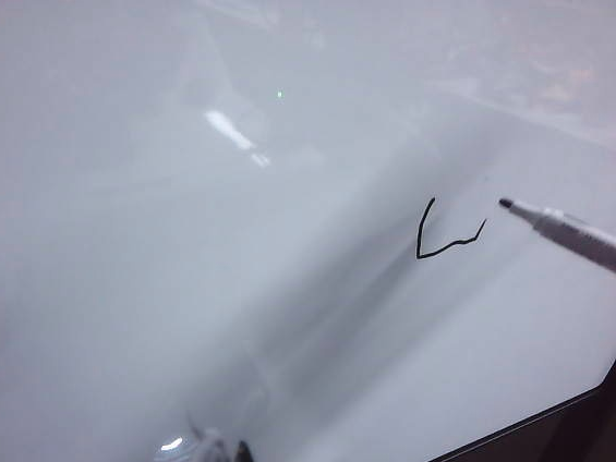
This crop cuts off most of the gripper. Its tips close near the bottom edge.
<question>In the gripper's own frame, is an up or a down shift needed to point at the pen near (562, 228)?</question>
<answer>It's down.</answer>
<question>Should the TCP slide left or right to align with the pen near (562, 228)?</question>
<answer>It's right for the pen near (562, 228).</answer>
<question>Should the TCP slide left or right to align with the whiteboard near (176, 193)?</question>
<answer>It's left for the whiteboard near (176, 193).</answer>
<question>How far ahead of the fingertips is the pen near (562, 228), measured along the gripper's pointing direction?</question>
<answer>0.153 metres ahead.</answer>
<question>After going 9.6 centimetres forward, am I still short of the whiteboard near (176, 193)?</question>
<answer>yes</answer>
